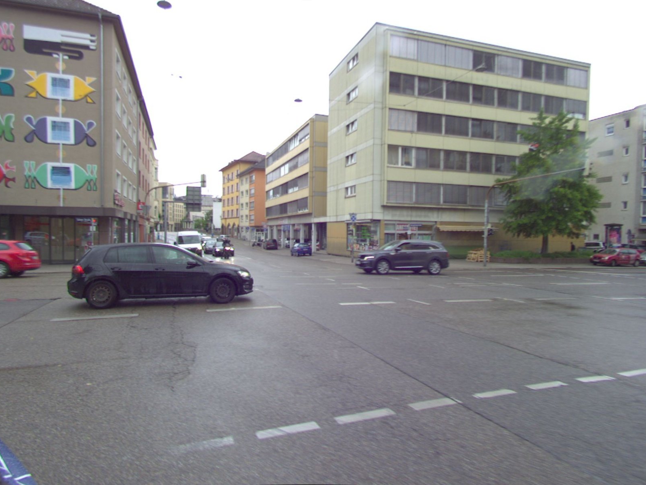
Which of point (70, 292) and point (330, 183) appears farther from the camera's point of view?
point (330, 183)

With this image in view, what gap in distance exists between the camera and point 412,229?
28800mm

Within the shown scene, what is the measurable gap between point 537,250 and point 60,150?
135ft

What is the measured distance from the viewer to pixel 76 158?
2584cm

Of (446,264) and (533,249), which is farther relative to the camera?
(533,249)

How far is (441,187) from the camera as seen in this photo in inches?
1413

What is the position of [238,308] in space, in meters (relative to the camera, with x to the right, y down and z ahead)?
(-1.99, 1.53, 9.49)

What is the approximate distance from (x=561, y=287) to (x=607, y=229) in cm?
3527

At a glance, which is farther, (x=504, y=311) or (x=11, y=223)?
(x=11, y=223)

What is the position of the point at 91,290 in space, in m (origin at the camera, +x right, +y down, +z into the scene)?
(-4.96, 0.99, 8.48)

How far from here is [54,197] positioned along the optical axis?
83.4 ft

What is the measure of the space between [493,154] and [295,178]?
26178 millimetres

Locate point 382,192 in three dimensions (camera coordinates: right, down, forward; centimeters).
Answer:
(502, -412, 3420)

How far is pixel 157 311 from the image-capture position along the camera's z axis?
905 centimetres

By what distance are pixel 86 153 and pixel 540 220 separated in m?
33.7

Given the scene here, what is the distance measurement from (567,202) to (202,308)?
101 feet

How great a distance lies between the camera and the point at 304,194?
5123 centimetres

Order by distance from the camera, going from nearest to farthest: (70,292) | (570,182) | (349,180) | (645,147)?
1. (70,292)
2. (570,182)
3. (349,180)
4. (645,147)

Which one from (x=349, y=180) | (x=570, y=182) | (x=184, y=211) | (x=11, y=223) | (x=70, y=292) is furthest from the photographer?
(x=184, y=211)

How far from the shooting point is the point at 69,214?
24062 millimetres

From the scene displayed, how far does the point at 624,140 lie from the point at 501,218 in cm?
1785

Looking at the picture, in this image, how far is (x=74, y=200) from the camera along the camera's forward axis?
25816 millimetres

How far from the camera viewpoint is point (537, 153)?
35074 millimetres
